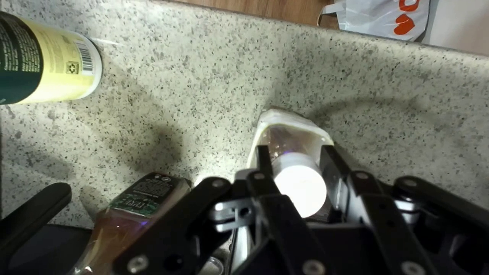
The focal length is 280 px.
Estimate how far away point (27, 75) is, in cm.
24.2
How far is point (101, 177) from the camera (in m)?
0.39
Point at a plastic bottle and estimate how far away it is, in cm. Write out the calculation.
Position in the image: (50, 56)
Endpoints: (51, 27), (51, 101)
Size in pixels = 101 - 27 = 74 px
True size ≈ 7.5 cm
Depth = focal length * true size / size in pixels = 280 * 7.5 / 74 = 28.4 cm
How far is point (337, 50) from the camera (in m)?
0.34
